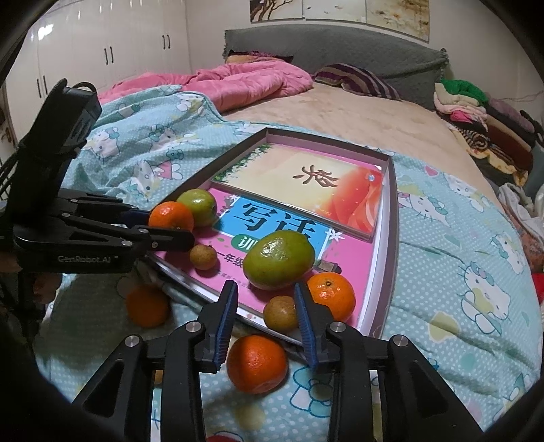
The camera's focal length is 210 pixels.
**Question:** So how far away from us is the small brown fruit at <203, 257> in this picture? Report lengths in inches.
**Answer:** The small brown fruit at <203, 257> has a depth from the camera of 6.5 inches.

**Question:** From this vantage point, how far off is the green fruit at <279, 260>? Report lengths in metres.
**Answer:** In this image, the depth of the green fruit at <279, 260> is roughly 0.143 metres.

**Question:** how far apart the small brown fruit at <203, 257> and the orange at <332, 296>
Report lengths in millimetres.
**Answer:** The actual distance between the small brown fruit at <203, 257> and the orange at <332, 296> is close to 104 millimetres.

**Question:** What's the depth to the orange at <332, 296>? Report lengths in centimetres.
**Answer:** Seen from the camera, the orange at <332, 296> lies at a depth of 12.1 centimetres.

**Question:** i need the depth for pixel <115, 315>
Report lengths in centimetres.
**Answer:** The camera sees pixel <115, 315> at a depth of 14.2 centimetres.

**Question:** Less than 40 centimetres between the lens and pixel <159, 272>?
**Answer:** yes

